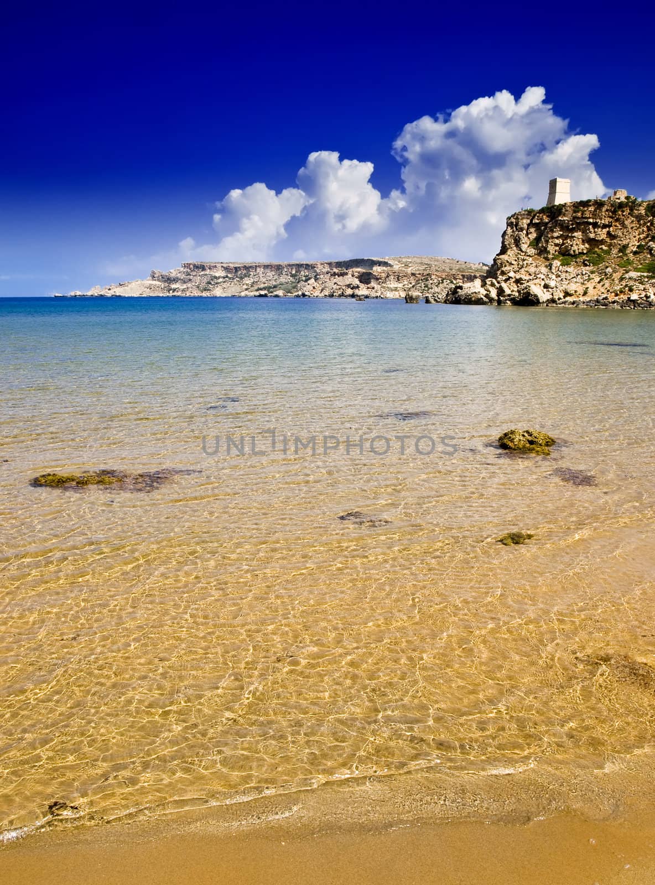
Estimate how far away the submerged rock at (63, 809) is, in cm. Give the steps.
Edge pixels: (46, 810), (79, 807)
True size ≈ 19.8 cm
Apparent size = √((79 - 46)² + (810 - 807)²) = 33 px
Focal length ≈ 530 px
Depth = focal length × true size / apparent size = 530 × 19.8 / 33 = 318.0 cm
